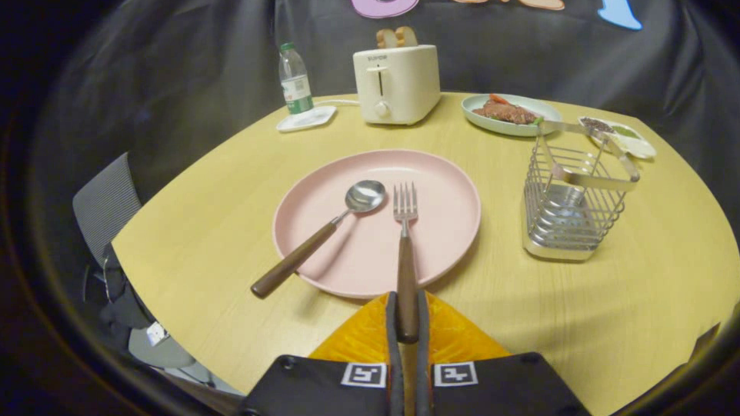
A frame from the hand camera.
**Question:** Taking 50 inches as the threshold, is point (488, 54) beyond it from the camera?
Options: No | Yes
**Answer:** No

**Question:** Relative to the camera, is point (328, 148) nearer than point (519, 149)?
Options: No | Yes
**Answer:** No

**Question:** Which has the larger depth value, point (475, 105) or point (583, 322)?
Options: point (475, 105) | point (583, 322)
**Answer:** point (475, 105)

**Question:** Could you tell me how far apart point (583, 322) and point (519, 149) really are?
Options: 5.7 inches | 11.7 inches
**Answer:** 11.7 inches

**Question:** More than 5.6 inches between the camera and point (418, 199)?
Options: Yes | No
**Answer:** Yes

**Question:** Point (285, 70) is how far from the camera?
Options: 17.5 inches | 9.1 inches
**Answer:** 17.5 inches

